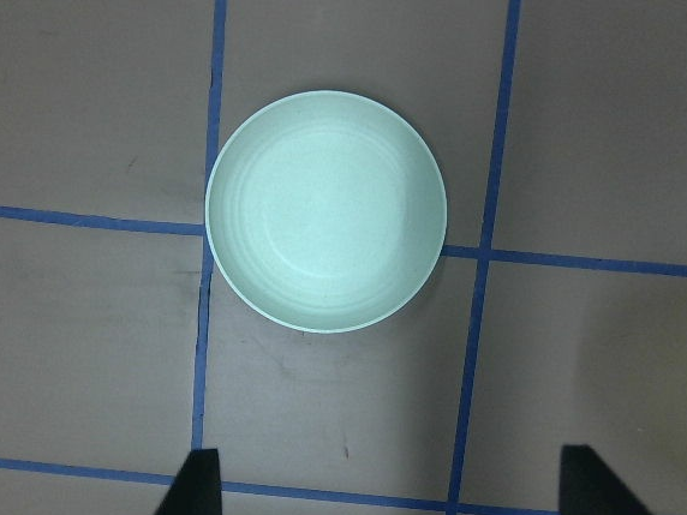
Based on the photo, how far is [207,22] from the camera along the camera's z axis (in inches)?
18.41

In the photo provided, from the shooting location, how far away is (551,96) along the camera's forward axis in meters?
0.469

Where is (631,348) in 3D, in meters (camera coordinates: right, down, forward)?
(0.257, 0.082, 0.496)

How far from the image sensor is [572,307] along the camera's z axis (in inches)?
19.37

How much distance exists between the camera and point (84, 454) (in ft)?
1.719

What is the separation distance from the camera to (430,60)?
0.467 m

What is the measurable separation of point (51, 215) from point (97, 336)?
116 mm

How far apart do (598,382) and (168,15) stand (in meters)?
0.494

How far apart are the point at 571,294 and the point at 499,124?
16.3cm

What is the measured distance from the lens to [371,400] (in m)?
0.508

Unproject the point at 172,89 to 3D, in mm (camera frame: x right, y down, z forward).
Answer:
(-146, -144, 476)

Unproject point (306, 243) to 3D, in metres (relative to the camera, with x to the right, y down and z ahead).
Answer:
(-0.032, -0.013, 0.487)

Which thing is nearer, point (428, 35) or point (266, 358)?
point (428, 35)

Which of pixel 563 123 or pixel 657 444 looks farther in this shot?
pixel 657 444

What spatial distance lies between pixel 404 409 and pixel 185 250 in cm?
24.5

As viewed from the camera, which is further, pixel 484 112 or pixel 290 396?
pixel 290 396

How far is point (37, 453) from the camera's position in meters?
0.525

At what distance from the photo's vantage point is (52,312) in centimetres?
50.5

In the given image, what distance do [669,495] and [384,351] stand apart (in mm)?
299

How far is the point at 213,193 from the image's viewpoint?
0.463 metres

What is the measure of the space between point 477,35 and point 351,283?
23.5 cm
